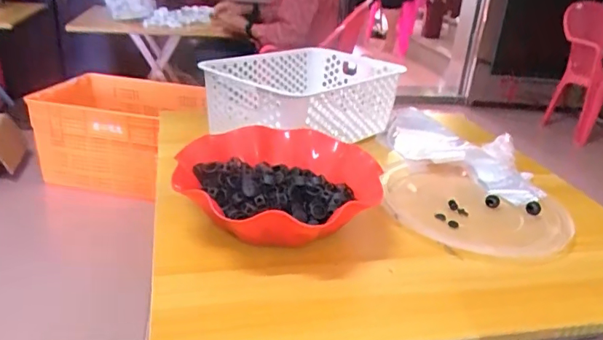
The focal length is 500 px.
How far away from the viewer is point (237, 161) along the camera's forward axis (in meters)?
0.58

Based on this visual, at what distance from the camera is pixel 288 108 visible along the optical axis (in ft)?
2.28

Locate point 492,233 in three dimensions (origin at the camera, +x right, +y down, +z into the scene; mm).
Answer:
(228, 76, 589)

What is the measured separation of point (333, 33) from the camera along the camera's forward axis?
2016 millimetres

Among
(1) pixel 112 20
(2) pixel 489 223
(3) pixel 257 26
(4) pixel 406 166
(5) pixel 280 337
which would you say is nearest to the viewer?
(5) pixel 280 337

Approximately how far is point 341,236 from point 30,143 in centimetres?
149.2

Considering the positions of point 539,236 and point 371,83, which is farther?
point 371,83

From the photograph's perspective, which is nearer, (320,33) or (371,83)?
(371,83)

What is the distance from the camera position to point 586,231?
2.069ft

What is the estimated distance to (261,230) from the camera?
48.0 centimetres

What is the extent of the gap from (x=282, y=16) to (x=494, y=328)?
77.69 inches

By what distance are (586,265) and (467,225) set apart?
132 mm

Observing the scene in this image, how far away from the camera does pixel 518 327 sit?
452 millimetres

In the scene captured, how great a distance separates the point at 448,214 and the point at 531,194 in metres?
0.14

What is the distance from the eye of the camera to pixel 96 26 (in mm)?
1896

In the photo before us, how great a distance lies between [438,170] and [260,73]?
0.36 metres

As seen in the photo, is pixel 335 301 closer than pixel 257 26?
Yes

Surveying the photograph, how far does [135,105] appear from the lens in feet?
6.97

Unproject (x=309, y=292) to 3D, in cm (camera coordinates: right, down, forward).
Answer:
(0.7, 11.5, 46.3)

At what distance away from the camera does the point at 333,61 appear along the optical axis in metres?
0.97

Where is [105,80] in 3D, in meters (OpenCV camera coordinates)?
(-0.810, -0.368, 2.044)

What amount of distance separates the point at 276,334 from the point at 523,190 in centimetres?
43.5

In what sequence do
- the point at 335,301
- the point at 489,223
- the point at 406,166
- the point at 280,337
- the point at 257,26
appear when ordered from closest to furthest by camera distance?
the point at 280,337 → the point at 335,301 → the point at 489,223 → the point at 406,166 → the point at 257,26
